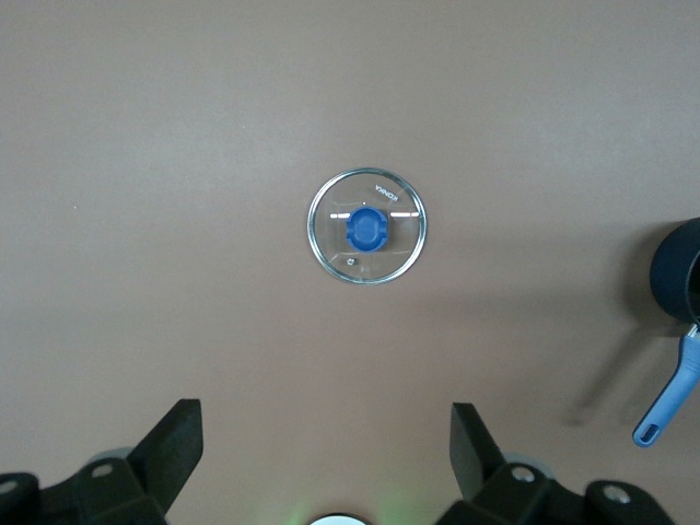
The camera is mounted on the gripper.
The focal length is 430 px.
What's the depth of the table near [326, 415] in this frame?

Depth: 68.0 cm.

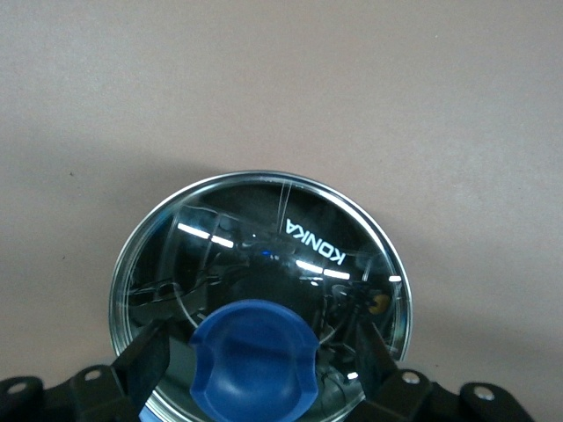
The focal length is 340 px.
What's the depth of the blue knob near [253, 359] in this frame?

Depth: 15.0 cm.

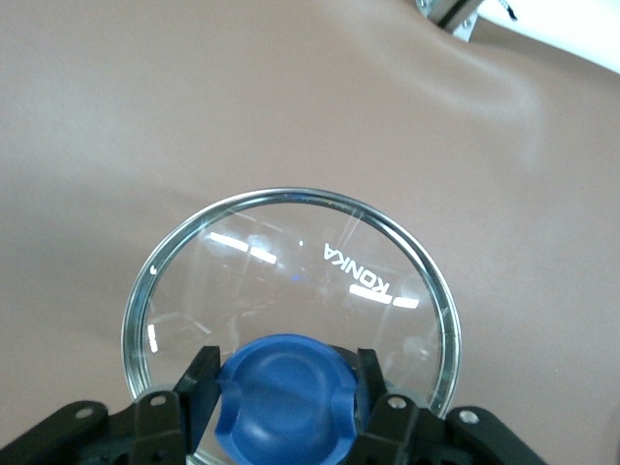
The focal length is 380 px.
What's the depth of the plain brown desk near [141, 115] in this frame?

Depth: 42.1 cm.

